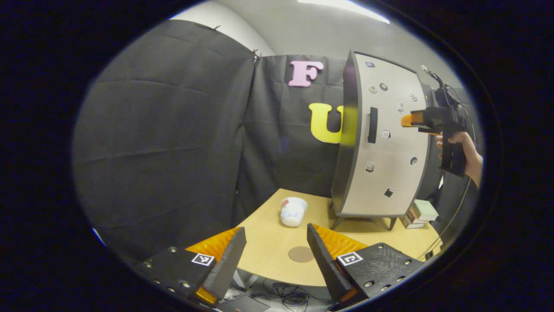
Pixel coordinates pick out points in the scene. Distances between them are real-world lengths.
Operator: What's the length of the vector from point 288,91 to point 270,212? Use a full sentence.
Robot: The distance from point 288,91 to point 270,212 is 1.062 m.
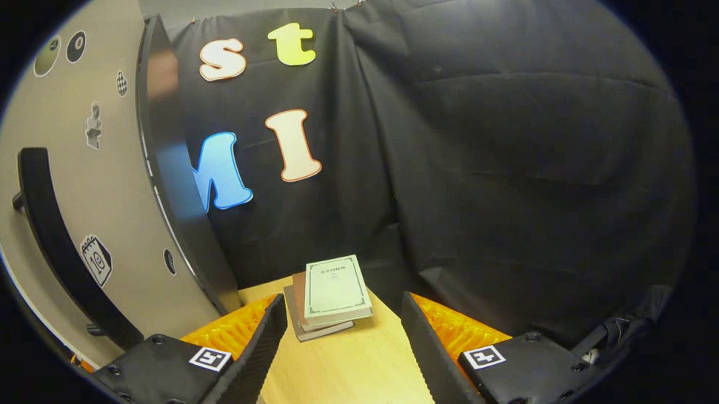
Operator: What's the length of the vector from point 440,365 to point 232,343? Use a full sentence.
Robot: The distance from point 440,365 to point 232,343 is 0.094 m.
